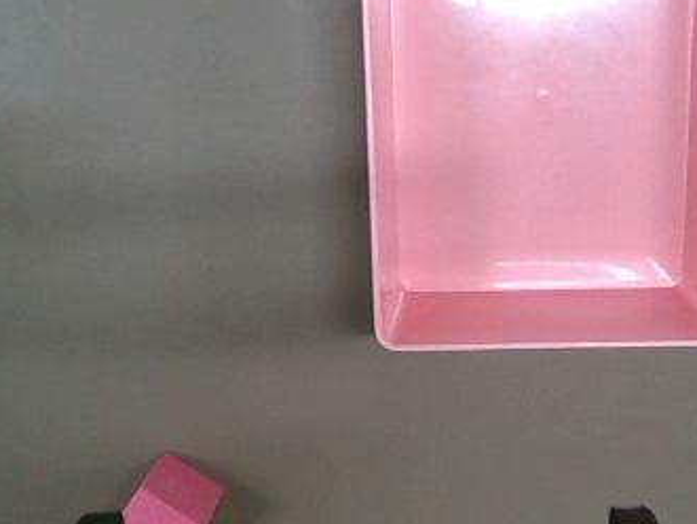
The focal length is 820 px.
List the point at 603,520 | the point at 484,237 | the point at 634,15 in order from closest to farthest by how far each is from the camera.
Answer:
the point at 634,15, the point at 484,237, the point at 603,520

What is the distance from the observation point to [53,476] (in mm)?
724

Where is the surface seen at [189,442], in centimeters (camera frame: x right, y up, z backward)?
(-13.1, -14.9, -70.1)

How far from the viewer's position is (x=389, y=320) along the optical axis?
57.2 centimetres

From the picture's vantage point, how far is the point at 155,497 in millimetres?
657

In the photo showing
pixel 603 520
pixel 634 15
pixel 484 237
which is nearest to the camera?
pixel 634 15

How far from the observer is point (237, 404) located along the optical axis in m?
0.686

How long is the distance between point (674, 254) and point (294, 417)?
330mm

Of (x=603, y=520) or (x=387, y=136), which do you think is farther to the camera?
(x=603, y=520)

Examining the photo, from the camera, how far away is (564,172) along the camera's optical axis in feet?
1.978

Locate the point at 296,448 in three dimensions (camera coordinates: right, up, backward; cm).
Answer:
(-4.1, -15.4, -69.1)

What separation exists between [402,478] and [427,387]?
0.277 ft

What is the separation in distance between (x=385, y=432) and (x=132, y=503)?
205mm

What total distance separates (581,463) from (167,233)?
38.2cm

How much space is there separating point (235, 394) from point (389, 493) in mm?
153

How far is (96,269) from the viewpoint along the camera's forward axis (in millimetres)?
668

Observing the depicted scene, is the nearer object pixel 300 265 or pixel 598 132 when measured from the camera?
pixel 598 132

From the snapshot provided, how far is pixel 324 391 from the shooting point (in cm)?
67.4

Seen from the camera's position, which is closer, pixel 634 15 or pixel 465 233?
pixel 634 15

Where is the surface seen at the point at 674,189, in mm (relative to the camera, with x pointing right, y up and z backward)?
(246, 55, -595)

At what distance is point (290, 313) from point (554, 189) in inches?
9.00

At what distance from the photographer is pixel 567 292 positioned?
24.36 inches

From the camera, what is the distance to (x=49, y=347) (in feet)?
2.271
